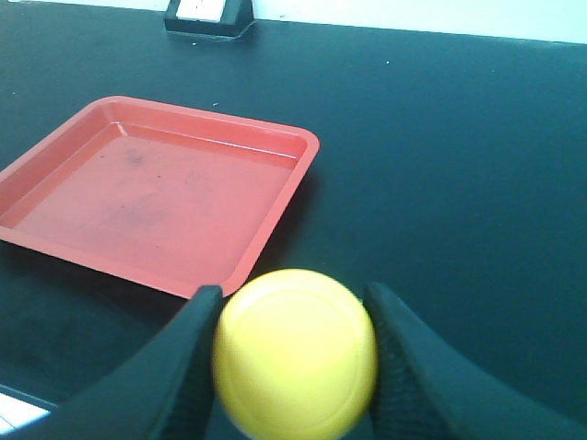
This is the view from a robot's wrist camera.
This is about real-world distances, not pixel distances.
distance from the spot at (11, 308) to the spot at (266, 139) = 32.2 centimetres.
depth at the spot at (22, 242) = 44.3 centimetres.
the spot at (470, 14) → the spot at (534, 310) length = 55.8 centimetres.
